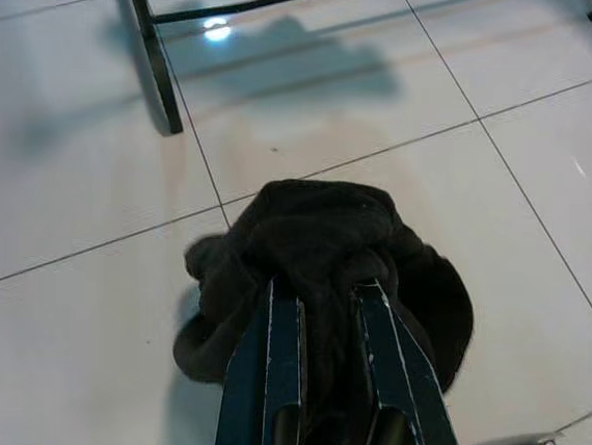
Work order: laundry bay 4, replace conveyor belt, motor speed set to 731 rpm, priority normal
[request] depth from camera for pixel column 351, row 61
A rough figure will do. Reply in plain English.
[reply] Roughly 94 cm from the viewpoint.
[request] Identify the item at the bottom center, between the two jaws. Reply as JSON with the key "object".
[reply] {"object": "bunched dark cloth"}
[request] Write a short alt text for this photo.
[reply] Gripper holding dark cloth above a tiled floor
[request] How far from pixel column 351, row 61 is the bunched black garment at pixel column 320, row 255? A rough figure will do. Reply in plain English.
[reply] About 93 cm.
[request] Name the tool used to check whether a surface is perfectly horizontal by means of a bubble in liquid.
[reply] Spirit level
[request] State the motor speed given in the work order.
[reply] 731 rpm
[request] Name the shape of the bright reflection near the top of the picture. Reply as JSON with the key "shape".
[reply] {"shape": "roughly oval"}
[request] From the camera's point of view, is pixel column 281, row 388 or pixel column 480, row 24 farther away? Reply in plain English.
[reply] Probably pixel column 480, row 24.
